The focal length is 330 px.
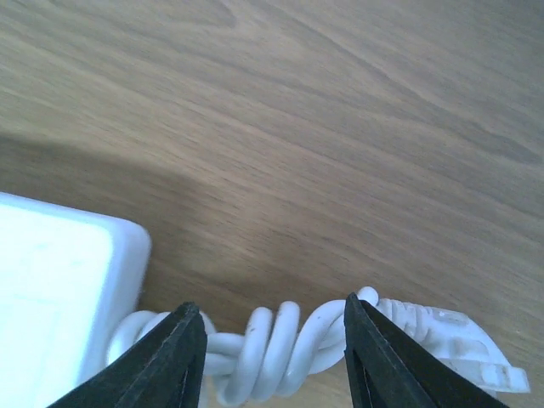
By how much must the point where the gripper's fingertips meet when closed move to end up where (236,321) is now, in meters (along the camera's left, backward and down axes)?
(0.014, -0.028, 0.011)

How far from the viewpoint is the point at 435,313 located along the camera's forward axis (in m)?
0.113

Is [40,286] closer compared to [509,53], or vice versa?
[40,286]

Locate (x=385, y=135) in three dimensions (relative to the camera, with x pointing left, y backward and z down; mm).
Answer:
(-45, -135, -28)

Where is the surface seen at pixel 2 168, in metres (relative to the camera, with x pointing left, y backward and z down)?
(0.101, -0.123, -0.014)

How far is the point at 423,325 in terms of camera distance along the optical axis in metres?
0.109

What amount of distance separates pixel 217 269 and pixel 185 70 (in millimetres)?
79

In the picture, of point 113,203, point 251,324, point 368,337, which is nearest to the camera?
point 368,337

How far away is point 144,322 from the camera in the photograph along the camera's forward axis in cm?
10.3

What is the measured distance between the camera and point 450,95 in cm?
13.8

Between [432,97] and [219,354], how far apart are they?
0.127 m

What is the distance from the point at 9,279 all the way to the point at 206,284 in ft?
0.194

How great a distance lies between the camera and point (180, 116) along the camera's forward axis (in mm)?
129

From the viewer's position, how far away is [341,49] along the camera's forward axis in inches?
5.38

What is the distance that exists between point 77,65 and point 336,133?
0.105m

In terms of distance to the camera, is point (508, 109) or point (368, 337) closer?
point (368, 337)

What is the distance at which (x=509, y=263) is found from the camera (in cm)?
13.3

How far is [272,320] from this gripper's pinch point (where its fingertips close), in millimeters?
12

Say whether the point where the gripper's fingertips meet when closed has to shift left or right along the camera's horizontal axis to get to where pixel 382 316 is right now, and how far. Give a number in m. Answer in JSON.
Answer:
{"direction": "right", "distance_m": 0.026}

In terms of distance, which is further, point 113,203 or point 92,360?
point 113,203

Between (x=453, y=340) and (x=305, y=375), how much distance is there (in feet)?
0.170

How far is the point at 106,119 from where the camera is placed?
5.00 inches

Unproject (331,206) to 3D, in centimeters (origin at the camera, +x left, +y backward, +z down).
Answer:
(-2.3, -13.0, 0.1)

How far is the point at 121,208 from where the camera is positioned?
124 millimetres

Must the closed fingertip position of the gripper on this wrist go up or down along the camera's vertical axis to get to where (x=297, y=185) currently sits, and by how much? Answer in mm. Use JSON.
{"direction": "up", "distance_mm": 41}

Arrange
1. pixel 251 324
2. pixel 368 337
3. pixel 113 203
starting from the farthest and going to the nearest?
pixel 113 203 → pixel 251 324 → pixel 368 337

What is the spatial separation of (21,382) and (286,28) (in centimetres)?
14.8
